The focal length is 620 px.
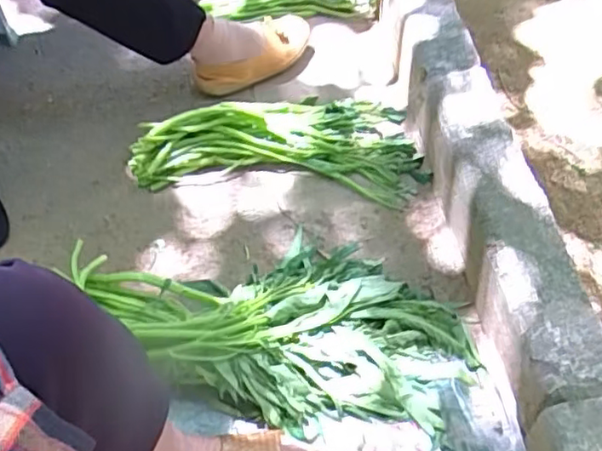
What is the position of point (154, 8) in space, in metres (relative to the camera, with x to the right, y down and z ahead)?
(-0.229, -0.341, 0.965)

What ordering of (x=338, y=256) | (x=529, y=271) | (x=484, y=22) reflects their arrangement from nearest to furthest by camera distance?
(x=529, y=271) → (x=338, y=256) → (x=484, y=22)

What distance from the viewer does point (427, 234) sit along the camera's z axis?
927 mm

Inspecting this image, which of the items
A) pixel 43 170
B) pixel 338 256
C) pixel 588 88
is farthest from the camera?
pixel 588 88

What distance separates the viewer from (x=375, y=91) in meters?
1.114

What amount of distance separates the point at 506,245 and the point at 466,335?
0.129 m

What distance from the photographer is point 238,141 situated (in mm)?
986

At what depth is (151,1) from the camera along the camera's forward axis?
3.134 ft

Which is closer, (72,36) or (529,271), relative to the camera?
(529,271)

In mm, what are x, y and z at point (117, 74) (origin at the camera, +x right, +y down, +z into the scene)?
(-341, -281, 1145)

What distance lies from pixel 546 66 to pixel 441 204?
1.388 feet

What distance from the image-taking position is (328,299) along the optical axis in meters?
0.784

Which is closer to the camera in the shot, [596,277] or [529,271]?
[529,271]

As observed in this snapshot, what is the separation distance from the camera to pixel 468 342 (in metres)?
0.798

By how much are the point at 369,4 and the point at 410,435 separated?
0.857m

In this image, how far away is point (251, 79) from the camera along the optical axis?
110.3cm

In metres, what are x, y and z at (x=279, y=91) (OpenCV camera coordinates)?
(-0.039, -0.245, 1.137)

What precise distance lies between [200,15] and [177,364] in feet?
1.903

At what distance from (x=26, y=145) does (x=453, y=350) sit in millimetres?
760

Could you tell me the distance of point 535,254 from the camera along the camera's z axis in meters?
0.743

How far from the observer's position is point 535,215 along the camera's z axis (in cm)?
77.6

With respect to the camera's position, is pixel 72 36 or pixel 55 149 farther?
pixel 72 36

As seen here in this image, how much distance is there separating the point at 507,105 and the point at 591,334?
1.679 ft
